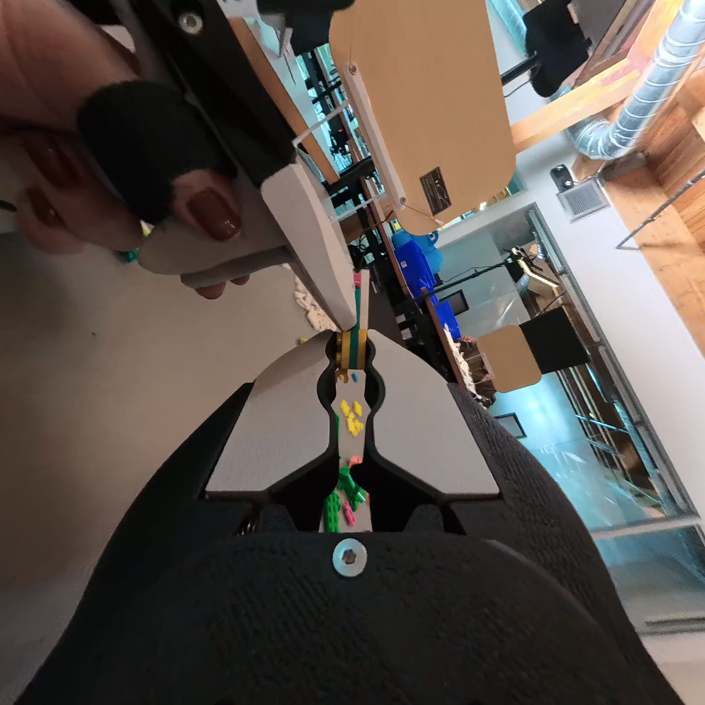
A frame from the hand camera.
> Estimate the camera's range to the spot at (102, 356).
Estimated at 14.1 cm.
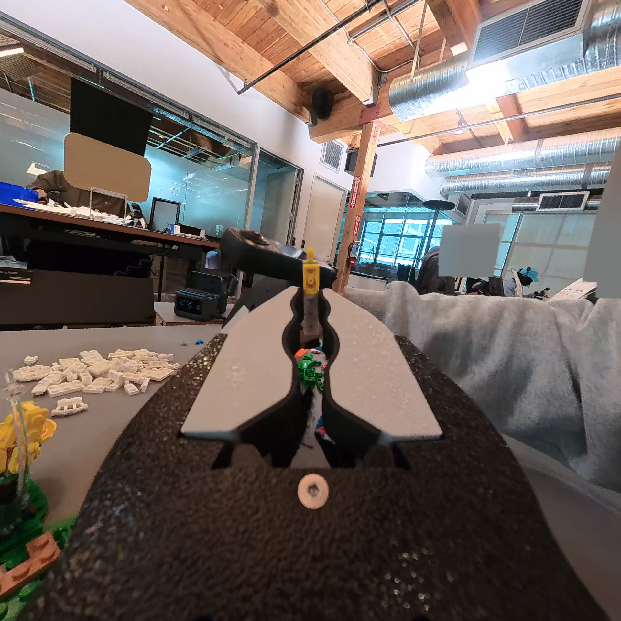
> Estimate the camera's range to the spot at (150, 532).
Estimated at 4.4 cm.
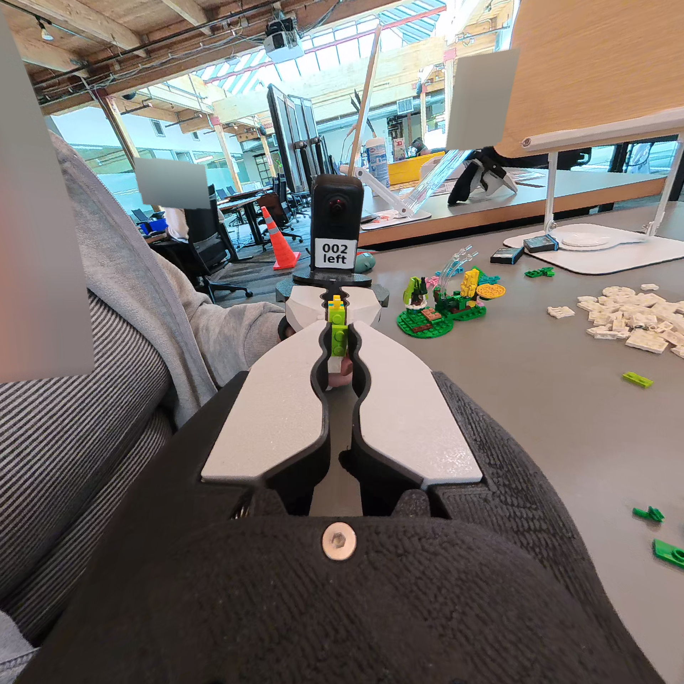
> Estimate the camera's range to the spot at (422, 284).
Estimated at 34.5 cm.
